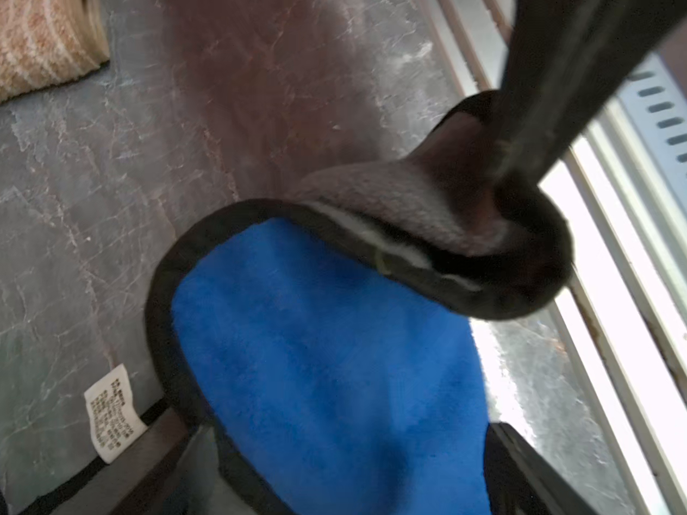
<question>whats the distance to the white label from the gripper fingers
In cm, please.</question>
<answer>About 13.6cm.</answer>
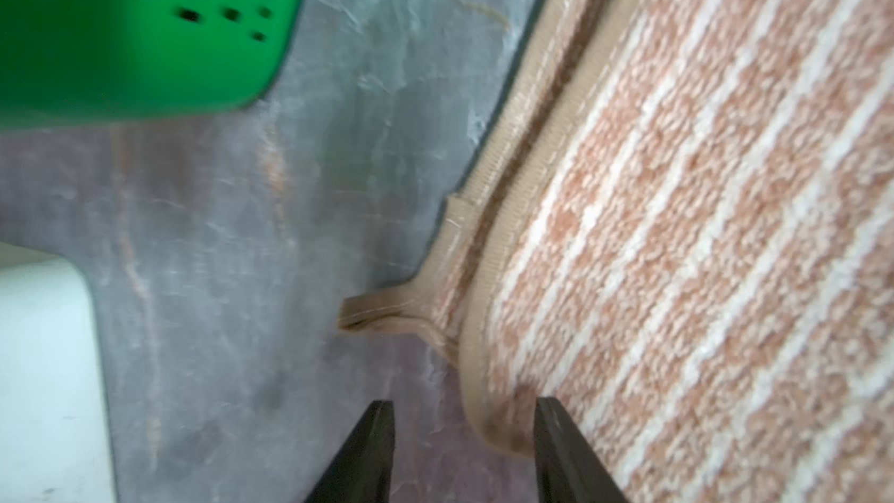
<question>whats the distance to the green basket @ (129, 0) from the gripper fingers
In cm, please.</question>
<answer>About 12.2cm.</answer>
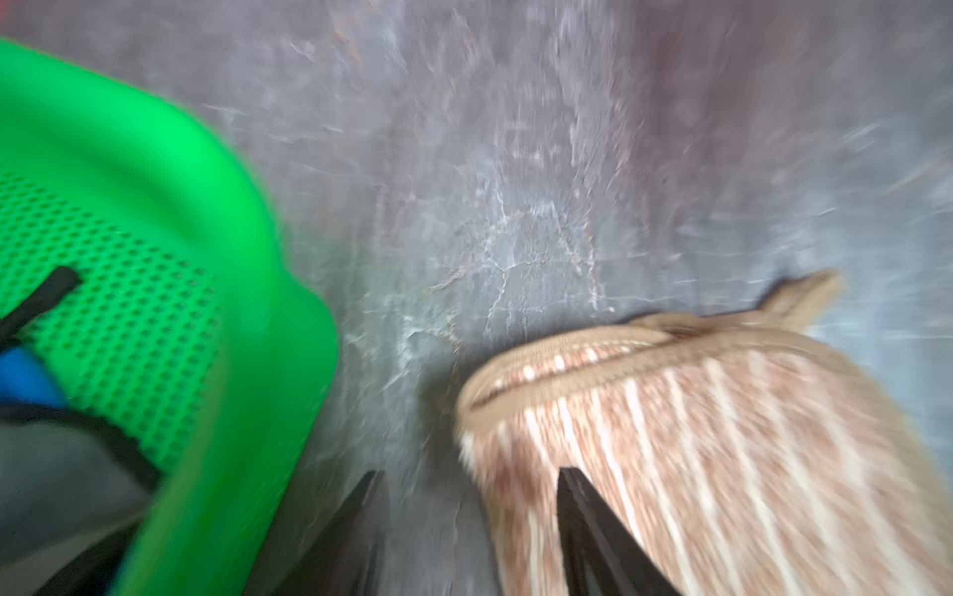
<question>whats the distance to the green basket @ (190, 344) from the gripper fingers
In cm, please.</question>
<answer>About 17.8cm.</answer>
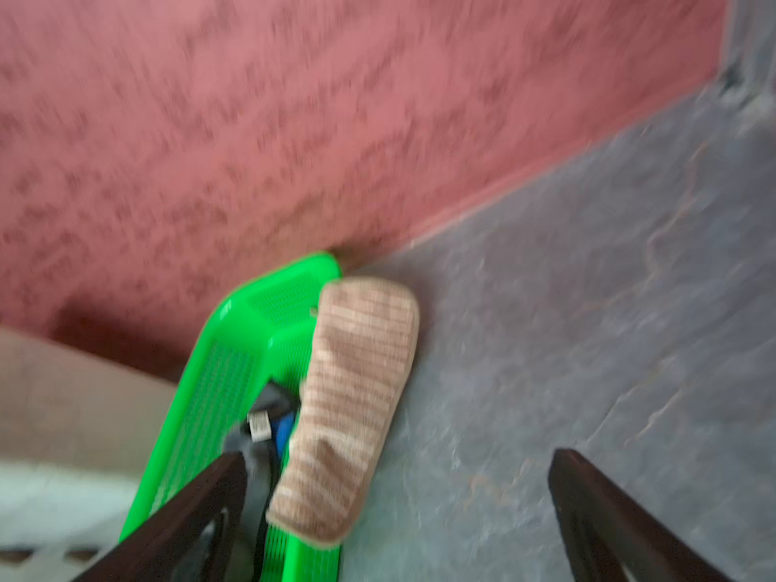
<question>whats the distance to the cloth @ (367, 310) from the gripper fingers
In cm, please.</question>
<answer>About 26.8cm.</answer>
